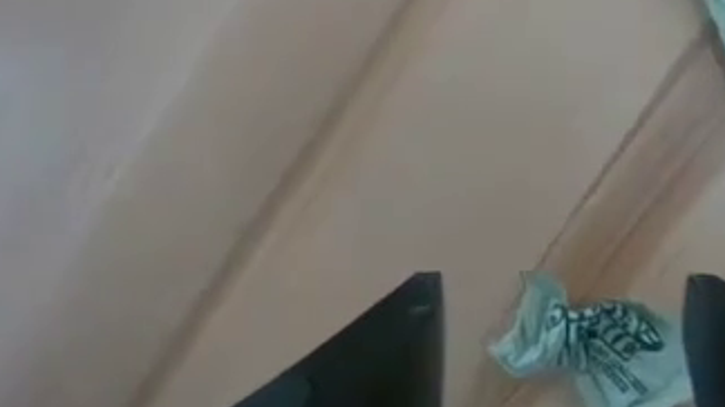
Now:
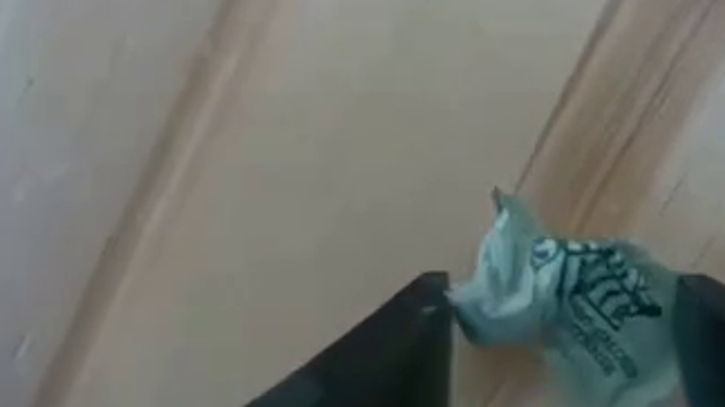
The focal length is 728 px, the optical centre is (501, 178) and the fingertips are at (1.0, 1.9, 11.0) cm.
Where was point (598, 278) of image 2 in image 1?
[607, 326]
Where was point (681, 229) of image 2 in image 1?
[672, 291]
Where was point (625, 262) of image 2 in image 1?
[626, 315]
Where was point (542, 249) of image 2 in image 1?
[553, 315]
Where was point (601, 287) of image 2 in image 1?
[611, 332]
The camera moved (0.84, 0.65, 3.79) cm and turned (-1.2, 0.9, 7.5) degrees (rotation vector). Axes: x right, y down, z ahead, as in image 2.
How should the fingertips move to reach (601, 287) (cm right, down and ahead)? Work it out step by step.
In image 1: (611, 332)
Lens distortion: small
Corrected for the turn = (611, 332) rotated by (1.2, -0.9, -7.5) degrees = (617, 301)
Parallax in x = 617 − 601 = 16 px
Pixels from centre = 617 − 501 = 116 px
Depth = (focal length × move right − pixels from centre × move ahead) / parallax = (728 × 0.84 − 116 × 3.79) / 16 = (611.52 − 439.64) / 16 = 171.88 / 16 = 10.7 cm
Right of the camera = (x − centre x) × depth / focal length = (601 − 501) × 10.7 / 728 = 1.5 cm
Down from the camera = (y − centre y) × depth / focal length = (287 − 178) × 10.7 / 728 = 1.6 cm
Offset = (right, down, depth) − fingertips = (1.5, 1.6, 10.7) − (1.0, 1.9, 11.0) = (0.5, -0.3, -0.3) cm
If I closed now, would that point be between the fingertips? yes
